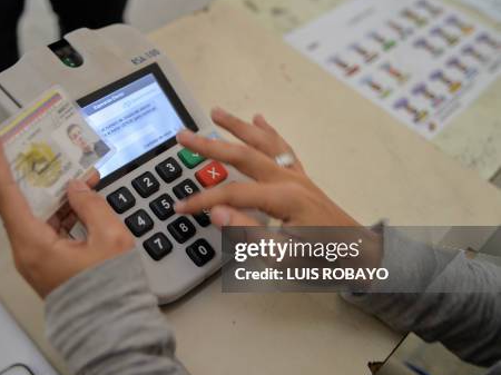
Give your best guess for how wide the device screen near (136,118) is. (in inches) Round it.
3
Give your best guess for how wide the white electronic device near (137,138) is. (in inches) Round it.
6
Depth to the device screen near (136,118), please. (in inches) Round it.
21
